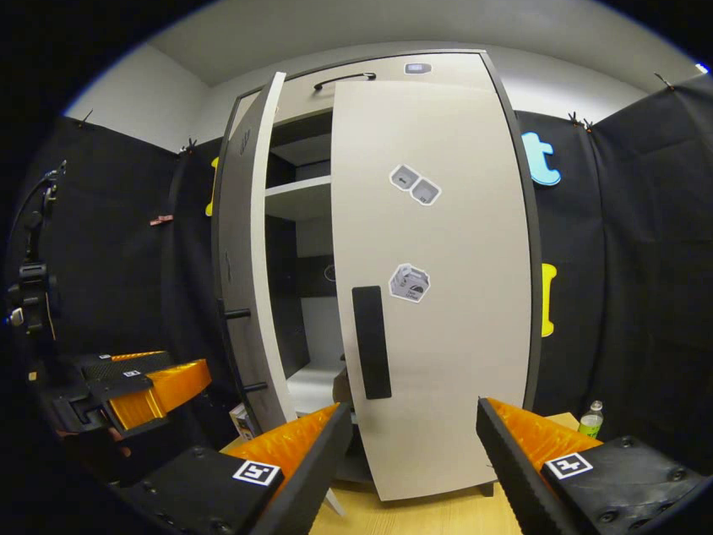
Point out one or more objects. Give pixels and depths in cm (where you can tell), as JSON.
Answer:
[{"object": "wooden floor", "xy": [412, 532]}, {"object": "small box", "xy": [240, 418], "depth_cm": 51.2}, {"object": "green bottle", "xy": [590, 418], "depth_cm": 38.1}]

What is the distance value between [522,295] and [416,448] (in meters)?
0.314

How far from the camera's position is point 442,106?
0.327m

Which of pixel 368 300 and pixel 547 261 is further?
pixel 547 261

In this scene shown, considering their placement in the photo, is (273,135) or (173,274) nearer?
(273,135)

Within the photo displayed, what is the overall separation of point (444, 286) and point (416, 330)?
74 mm

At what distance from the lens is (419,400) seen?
32.5 cm

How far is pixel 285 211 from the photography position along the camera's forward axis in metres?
0.620

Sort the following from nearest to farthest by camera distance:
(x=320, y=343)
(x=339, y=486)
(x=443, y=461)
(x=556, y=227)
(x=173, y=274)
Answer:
(x=443, y=461), (x=339, y=486), (x=320, y=343), (x=556, y=227), (x=173, y=274)

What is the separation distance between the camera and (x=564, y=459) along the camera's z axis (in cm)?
4.6

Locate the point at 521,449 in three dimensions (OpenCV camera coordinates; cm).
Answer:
(5.9, 7.9, 6.6)

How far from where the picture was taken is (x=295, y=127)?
46.5 centimetres

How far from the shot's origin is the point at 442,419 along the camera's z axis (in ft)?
1.060

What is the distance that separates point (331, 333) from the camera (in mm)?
738

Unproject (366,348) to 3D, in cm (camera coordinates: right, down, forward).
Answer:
(1.0, 11.5, 32.7)

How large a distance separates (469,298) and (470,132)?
0.274 metres

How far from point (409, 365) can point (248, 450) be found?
0.278 meters

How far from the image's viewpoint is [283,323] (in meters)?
0.654
